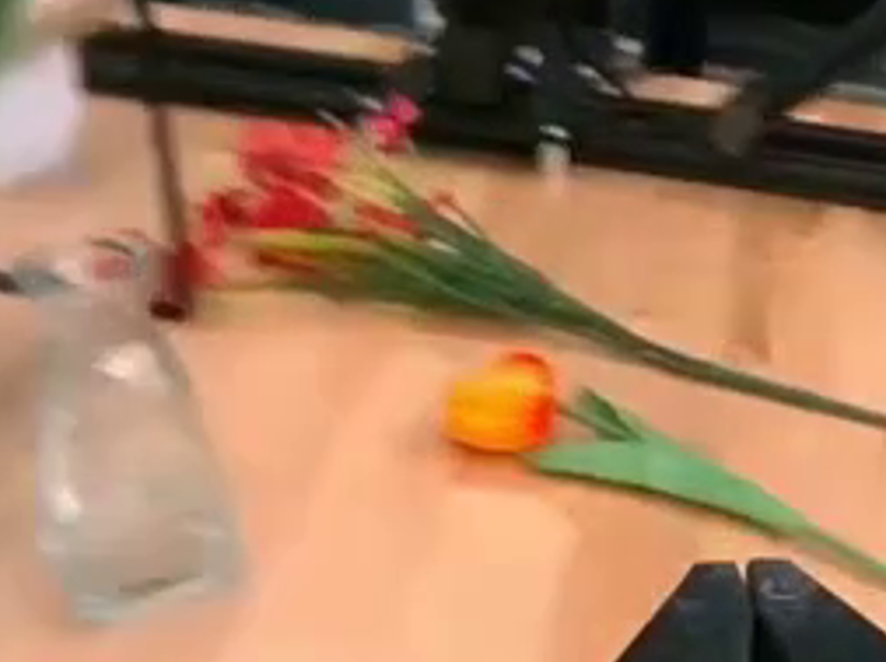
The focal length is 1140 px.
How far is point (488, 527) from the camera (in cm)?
40.2
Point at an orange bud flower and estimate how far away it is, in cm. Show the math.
Location: (495, 408)
Endpoints: (446, 401), (562, 401)
Apparent span = 562 - 446 = 116 px
Real span: about 4.3 cm
Distance from the camera = focal length * real span / apparent span = 1140 * 4.3 / 116 = 42.3 cm
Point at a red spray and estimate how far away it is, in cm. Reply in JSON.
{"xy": [299, 176], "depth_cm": 54.8}
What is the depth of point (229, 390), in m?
0.452
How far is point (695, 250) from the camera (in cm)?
58.9
